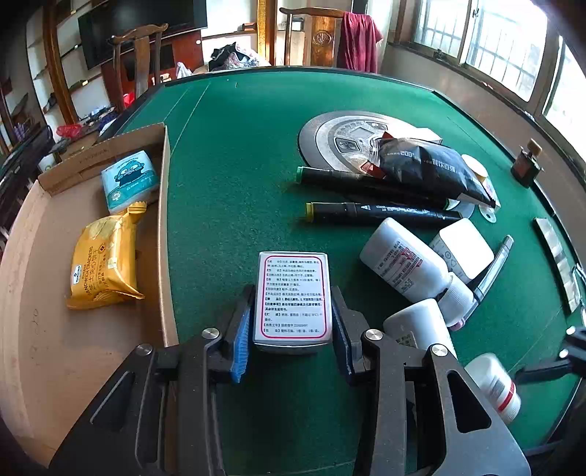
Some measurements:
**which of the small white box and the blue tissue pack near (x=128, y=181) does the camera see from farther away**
The more distant is the blue tissue pack.

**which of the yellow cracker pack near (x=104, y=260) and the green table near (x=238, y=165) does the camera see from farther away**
The more distant is the green table.

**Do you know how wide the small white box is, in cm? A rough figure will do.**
That'd be about 3 cm.

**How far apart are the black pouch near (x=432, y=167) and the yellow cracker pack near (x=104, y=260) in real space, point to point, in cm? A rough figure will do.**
About 25 cm apart.

